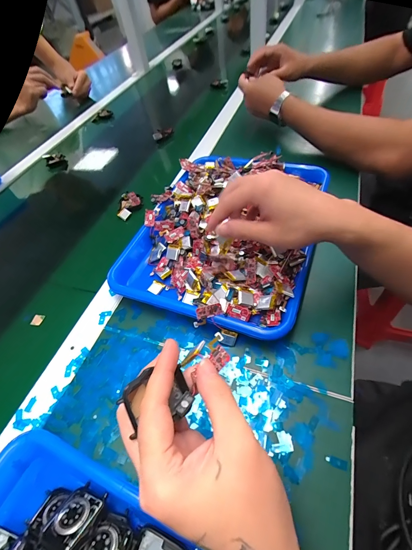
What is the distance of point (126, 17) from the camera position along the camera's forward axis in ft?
3.079

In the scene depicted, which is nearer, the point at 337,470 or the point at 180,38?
the point at 337,470

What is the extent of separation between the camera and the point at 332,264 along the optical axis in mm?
407

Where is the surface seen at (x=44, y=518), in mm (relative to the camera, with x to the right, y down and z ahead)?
(-133, 200, 228)

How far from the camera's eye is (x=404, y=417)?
36.6 centimetres

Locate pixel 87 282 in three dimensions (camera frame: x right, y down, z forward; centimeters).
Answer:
(-21.4, 1.3, 50.0)

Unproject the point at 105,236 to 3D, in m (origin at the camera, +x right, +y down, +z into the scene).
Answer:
(-0.181, -0.070, 0.501)

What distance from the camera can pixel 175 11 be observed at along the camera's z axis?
1.907 metres

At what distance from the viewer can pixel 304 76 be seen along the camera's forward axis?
0.653 metres

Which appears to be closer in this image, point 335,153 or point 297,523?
point 297,523

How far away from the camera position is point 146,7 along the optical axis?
1.850 metres

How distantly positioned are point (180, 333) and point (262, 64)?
64.3 centimetres

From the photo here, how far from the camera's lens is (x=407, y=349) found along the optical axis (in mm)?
908

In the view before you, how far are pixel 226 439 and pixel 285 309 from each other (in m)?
0.181

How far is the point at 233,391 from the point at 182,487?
0.522 ft

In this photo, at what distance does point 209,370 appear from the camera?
19.6cm

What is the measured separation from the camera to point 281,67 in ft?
2.185

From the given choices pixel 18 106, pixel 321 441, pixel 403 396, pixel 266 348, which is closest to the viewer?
pixel 321 441

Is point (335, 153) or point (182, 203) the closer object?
point (182, 203)

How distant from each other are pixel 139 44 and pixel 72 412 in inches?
45.40

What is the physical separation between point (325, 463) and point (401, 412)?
0.657ft

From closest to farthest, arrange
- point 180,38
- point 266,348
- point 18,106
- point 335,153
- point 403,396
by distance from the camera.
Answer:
point 266,348
point 403,396
point 335,153
point 18,106
point 180,38

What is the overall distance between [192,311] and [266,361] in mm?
100
